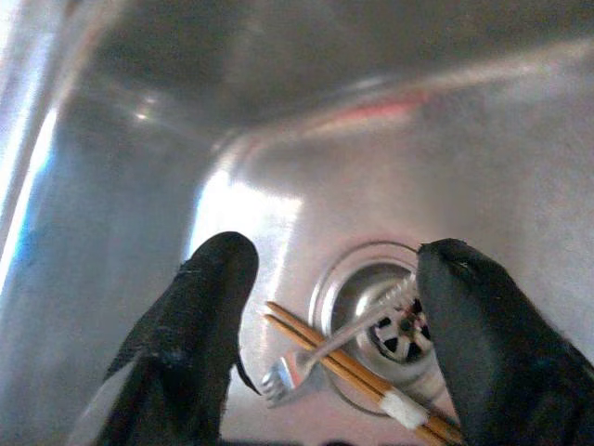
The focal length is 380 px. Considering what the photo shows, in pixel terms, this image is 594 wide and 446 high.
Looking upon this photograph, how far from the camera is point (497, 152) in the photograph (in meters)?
0.22

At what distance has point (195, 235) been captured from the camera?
32.5 cm

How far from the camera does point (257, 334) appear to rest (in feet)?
0.94

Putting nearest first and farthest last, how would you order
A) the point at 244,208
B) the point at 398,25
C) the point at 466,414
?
the point at 466,414, the point at 398,25, the point at 244,208

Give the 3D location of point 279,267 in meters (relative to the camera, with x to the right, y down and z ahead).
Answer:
(-0.016, 0.033, 0.293)

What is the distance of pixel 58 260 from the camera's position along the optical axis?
10.19 inches

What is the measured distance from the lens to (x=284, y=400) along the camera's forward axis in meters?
0.26

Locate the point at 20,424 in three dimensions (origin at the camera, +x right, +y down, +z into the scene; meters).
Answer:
(-0.178, 0.127, 0.240)

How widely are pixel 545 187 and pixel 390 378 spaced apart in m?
0.14

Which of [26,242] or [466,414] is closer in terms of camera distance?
[466,414]

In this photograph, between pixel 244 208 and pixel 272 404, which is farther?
pixel 244 208

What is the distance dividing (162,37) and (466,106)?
0.19 m

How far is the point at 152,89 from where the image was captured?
0.26 meters

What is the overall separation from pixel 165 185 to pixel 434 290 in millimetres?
263

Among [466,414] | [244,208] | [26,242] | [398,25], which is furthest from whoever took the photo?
[244,208]

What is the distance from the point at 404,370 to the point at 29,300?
0.25m

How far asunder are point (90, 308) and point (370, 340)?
0.656 ft

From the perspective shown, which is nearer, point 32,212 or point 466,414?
point 466,414

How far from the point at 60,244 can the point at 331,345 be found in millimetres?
199

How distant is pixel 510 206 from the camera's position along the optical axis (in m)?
0.21

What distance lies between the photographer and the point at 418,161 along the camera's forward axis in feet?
0.79

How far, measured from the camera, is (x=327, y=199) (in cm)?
28.0

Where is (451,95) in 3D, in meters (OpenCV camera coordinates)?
(0.097, -0.083, 0.239)
